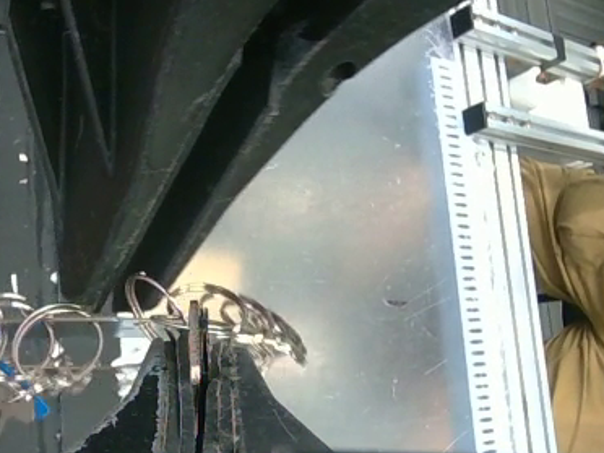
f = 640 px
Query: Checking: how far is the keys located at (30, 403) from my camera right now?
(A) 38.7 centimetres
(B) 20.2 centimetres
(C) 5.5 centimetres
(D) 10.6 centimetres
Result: A
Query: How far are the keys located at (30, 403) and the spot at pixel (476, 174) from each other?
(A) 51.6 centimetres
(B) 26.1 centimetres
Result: A
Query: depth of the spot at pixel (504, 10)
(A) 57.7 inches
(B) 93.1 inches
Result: B
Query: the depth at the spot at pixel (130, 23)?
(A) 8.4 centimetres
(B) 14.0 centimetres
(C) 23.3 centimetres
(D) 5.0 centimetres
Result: B
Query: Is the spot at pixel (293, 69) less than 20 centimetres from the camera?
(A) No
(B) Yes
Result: B
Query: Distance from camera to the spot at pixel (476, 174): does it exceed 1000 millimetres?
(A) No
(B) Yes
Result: A
